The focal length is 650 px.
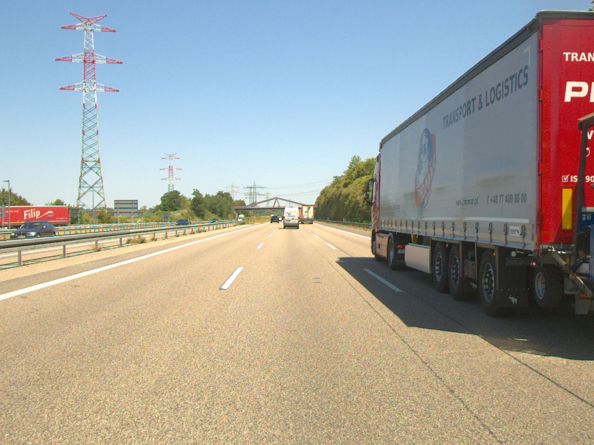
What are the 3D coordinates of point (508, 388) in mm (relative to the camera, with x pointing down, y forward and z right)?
(1438, 5925, 1925)

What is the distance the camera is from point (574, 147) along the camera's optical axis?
7235 mm

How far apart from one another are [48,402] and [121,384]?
0.73m

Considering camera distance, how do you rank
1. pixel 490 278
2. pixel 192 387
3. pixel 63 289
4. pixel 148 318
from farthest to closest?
1. pixel 63 289
2. pixel 490 278
3. pixel 148 318
4. pixel 192 387

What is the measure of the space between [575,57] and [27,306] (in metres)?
8.95

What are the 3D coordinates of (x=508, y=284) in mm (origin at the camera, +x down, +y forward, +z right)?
(885, 9696, 3156)

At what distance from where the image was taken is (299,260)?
75.0 feet

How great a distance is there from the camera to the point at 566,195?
7.43m

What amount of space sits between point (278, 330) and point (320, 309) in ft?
7.10

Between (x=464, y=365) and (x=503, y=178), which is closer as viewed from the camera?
(x=464, y=365)

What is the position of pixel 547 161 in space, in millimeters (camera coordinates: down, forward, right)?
(-689, 7627, 2956)

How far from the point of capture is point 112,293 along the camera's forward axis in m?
12.8

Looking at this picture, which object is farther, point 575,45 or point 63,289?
point 63,289

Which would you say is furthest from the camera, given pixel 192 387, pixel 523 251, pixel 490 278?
pixel 490 278

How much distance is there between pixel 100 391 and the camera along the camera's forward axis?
19.0ft

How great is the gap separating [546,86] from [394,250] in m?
11.4

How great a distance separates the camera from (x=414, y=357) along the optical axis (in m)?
7.22

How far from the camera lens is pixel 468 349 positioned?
7.73m

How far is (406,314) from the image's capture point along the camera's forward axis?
10481mm

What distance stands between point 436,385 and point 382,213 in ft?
52.3

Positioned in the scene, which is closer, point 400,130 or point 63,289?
point 63,289

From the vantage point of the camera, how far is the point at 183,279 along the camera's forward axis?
15.6 meters

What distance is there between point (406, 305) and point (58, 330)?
19.1ft
